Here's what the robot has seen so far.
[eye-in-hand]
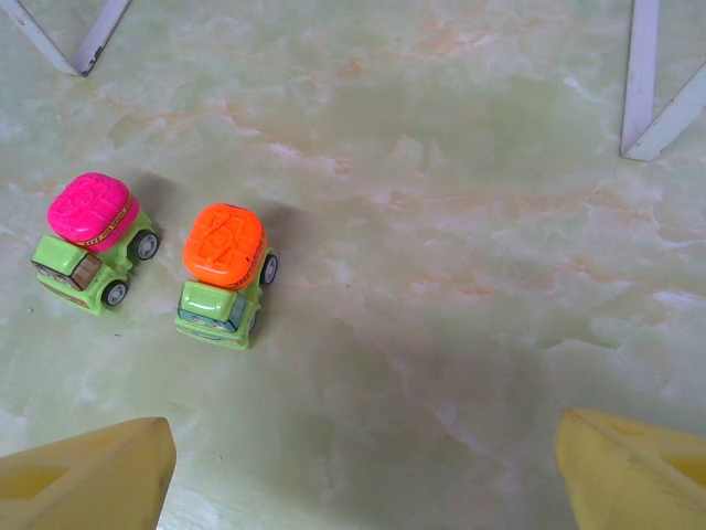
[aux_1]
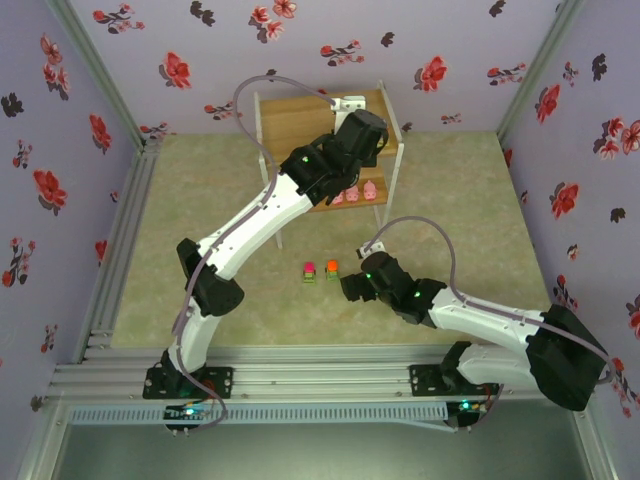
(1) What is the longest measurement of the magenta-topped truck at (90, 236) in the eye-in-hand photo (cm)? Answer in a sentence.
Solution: My estimate is 5.1 centimetres.
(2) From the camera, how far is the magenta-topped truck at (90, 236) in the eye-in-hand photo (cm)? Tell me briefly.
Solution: Roughly 16.1 centimetres.
